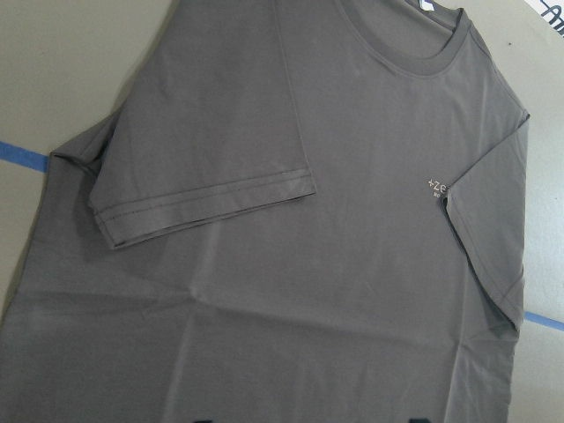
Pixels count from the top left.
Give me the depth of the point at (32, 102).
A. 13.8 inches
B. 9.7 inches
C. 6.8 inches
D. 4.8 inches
B. 9.7 inches
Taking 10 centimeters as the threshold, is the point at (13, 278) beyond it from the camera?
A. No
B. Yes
B. Yes
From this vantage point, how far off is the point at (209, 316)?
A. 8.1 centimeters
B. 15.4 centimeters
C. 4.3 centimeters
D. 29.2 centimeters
D. 29.2 centimeters
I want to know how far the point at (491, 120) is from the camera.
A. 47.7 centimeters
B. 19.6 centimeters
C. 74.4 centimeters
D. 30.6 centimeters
A. 47.7 centimeters
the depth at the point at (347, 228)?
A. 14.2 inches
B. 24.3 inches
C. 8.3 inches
A. 14.2 inches
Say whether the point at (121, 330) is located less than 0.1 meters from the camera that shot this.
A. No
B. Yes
A. No
